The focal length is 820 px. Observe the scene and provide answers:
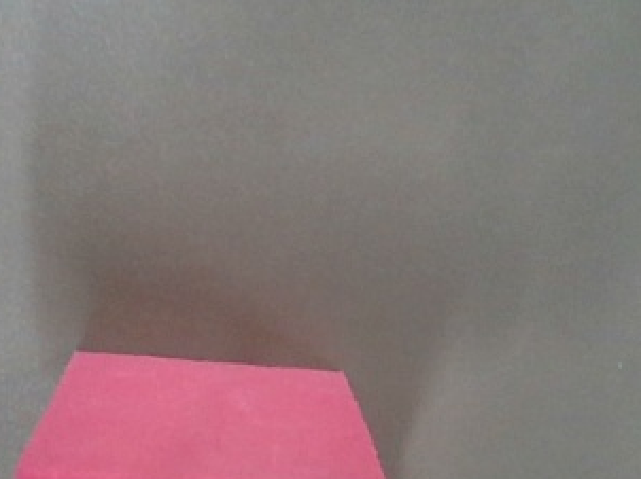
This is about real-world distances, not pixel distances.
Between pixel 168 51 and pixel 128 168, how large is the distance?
0.026 metres

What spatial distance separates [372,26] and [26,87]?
7.3 cm

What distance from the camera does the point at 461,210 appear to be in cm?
18.5

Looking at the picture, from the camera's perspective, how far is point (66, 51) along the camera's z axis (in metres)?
0.166

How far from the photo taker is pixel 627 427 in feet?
0.661

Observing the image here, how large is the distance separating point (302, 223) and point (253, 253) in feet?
0.041

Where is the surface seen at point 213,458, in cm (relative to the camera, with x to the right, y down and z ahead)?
(-1.7, 3.5, 13.0)

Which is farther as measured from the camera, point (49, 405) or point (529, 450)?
point (529, 450)

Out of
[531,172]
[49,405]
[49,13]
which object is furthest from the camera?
[531,172]

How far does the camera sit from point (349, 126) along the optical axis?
177 mm

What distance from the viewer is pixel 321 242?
0.182m

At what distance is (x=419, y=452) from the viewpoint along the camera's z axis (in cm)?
19.6

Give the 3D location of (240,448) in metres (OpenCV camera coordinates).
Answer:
(-0.013, 0.035, 0.135)

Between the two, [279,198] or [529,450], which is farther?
[529,450]

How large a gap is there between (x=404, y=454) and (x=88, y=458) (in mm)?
92

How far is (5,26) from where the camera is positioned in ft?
0.537

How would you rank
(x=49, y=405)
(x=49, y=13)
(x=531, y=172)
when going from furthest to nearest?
(x=531, y=172) > (x=49, y=13) > (x=49, y=405)

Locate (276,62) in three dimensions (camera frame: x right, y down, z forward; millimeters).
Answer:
(-9, -37, 172)

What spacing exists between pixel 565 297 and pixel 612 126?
0.039 m

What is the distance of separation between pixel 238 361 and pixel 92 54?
0.242ft

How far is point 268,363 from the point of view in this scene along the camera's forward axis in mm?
186

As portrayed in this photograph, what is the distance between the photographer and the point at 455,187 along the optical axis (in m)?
0.184

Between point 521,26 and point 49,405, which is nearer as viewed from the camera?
point 49,405
